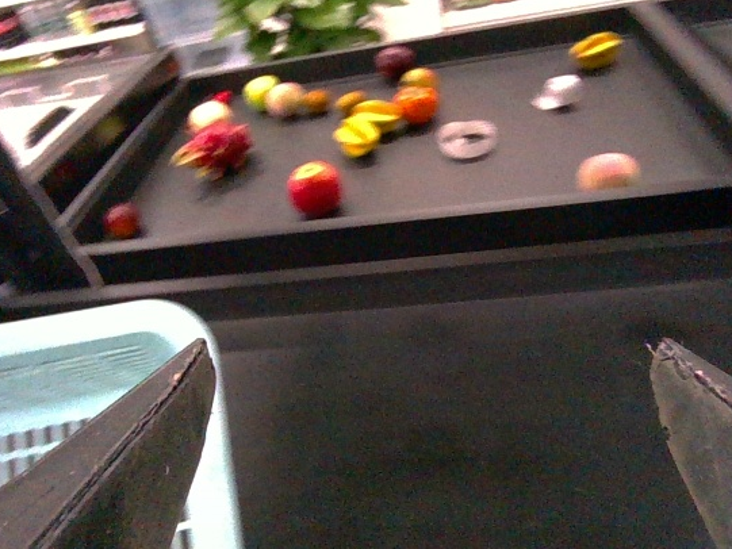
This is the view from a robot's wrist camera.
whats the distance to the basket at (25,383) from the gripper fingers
33.3 cm

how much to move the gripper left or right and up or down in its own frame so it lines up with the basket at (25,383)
left 22.8 cm and down 18.0 cm

